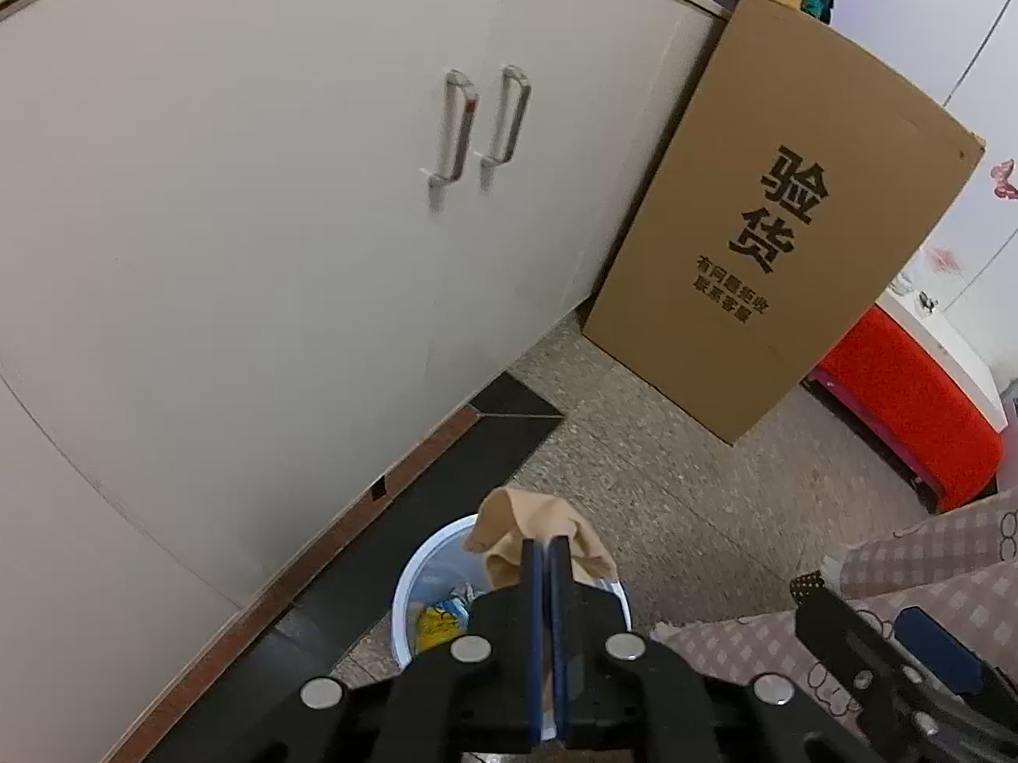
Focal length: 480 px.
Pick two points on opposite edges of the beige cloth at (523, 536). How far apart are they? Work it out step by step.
True size ≈ 4.1 cm
Endpoints: (467, 539), (596, 534)
Size in the image = √((596 − 467)² + (539 − 534)²) = 129 px
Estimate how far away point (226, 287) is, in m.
0.248
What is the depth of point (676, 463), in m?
0.957
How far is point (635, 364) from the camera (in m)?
1.053
